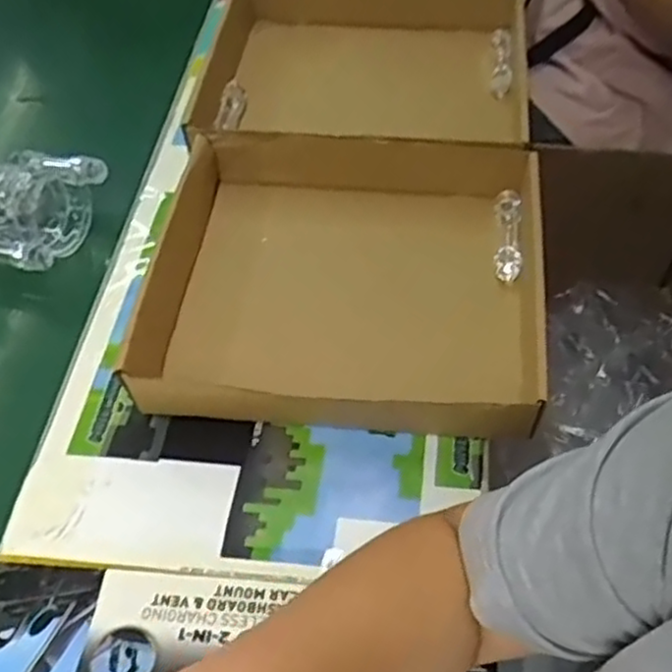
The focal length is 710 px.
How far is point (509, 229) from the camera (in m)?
0.607
